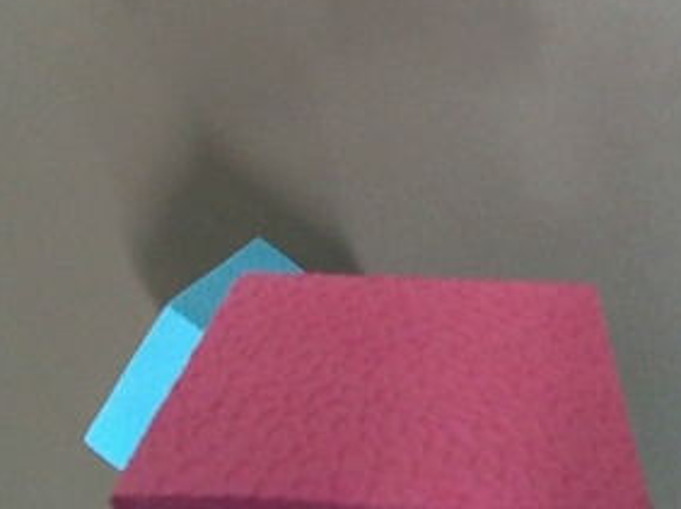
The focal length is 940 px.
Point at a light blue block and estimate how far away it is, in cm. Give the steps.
Position in the image: (163, 348)
Endpoints: (90, 448), (272, 244)
Size in pixels = √((272 - 90)² + (448 - 244)²) = 273 px
Physical size ≈ 8.3 cm
Depth = focal length × physical size / size in pixels = 940 × 8.3 / 273 = 28.6 cm
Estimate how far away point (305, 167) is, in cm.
30.7
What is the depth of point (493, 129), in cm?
28.7
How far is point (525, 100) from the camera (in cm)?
28.2
